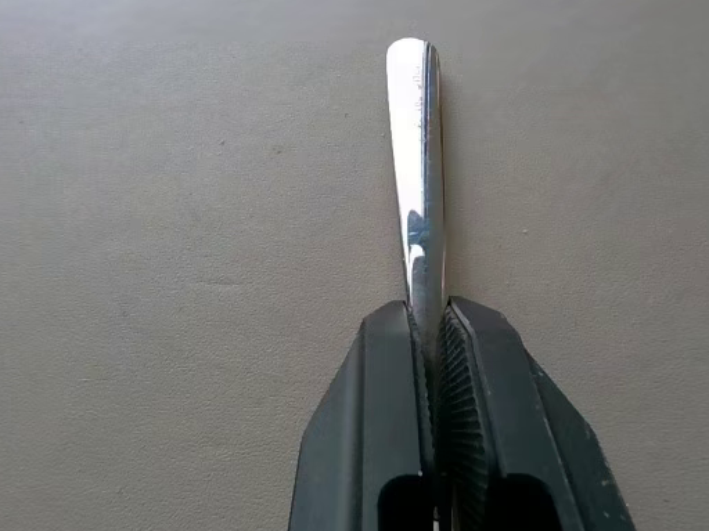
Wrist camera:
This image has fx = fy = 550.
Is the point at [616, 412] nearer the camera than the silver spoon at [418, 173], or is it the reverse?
the point at [616, 412]
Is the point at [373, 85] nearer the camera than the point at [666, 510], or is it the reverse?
the point at [666, 510]
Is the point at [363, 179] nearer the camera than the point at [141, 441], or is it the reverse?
the point at [141, 441]
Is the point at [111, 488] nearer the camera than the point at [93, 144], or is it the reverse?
the point at [111, 488]
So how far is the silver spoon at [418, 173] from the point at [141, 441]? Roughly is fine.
8 cm
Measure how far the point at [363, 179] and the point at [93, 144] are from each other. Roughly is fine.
6 cm
